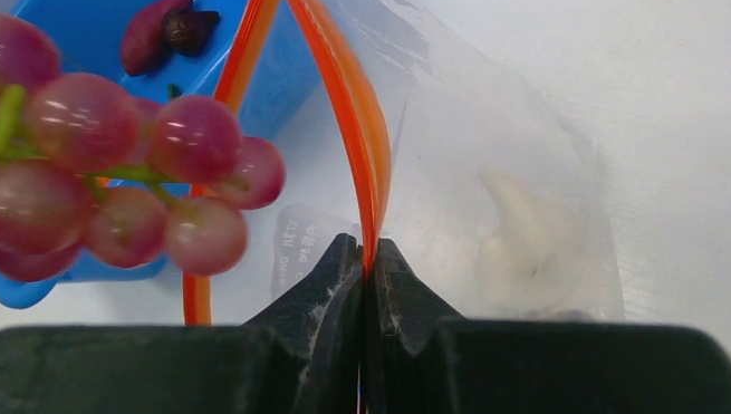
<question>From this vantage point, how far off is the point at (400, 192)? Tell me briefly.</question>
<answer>16 inches, roughly.</answer>
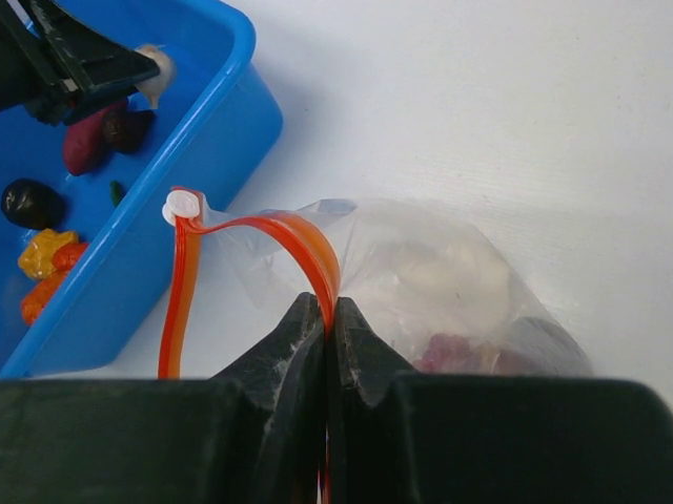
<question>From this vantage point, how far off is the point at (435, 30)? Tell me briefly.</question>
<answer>17 inches, roughly.</answer>
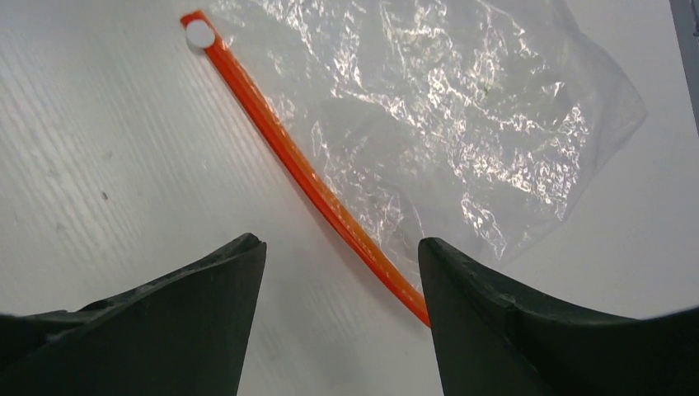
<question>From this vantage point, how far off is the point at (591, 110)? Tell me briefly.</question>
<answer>13 inches, roughly.</answer>
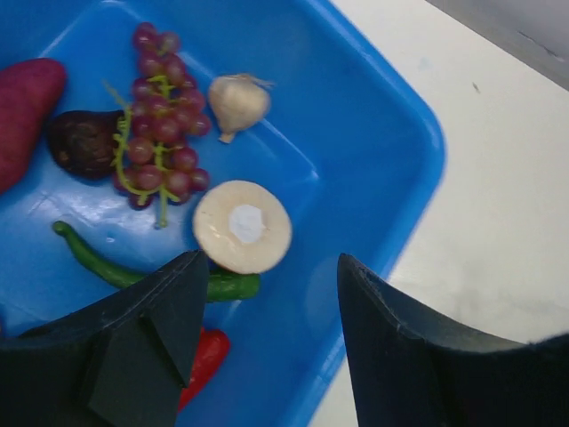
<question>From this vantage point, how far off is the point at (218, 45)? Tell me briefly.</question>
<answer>12 inches, roughly.</answer>
